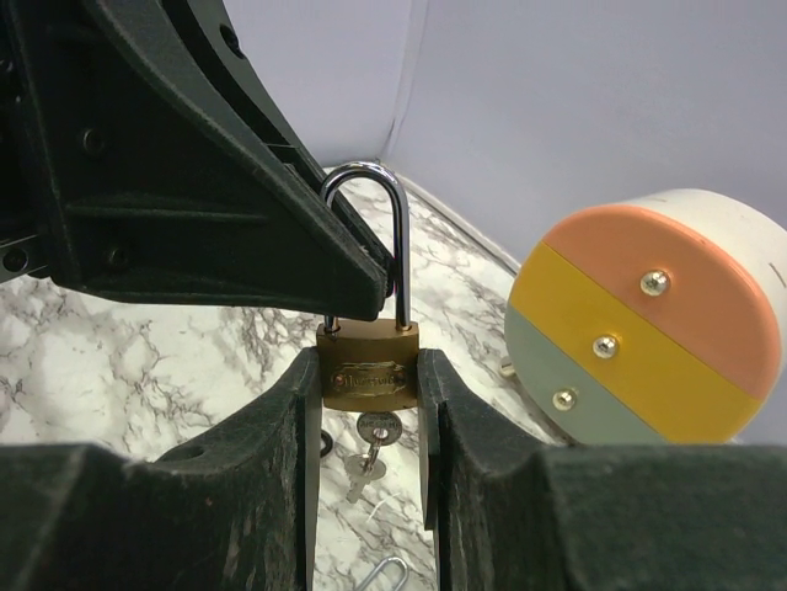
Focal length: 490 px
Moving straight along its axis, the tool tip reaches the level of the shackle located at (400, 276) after 0.01 meters.
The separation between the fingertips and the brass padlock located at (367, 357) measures 0.01 meters.
